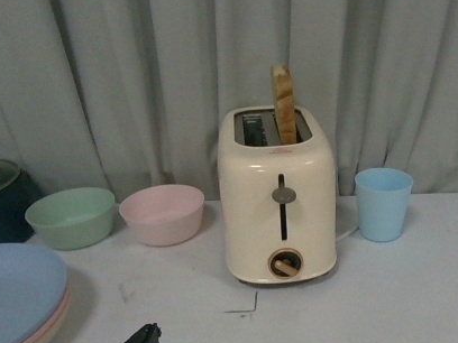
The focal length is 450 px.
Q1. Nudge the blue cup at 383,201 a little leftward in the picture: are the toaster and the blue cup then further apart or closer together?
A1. Closer together

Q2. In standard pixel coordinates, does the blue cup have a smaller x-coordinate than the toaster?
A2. No

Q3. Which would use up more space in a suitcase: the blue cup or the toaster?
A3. The toaster

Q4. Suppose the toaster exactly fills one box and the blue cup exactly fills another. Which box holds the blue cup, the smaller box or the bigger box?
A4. The smaller box

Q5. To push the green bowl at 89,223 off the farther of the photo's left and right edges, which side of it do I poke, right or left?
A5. Left

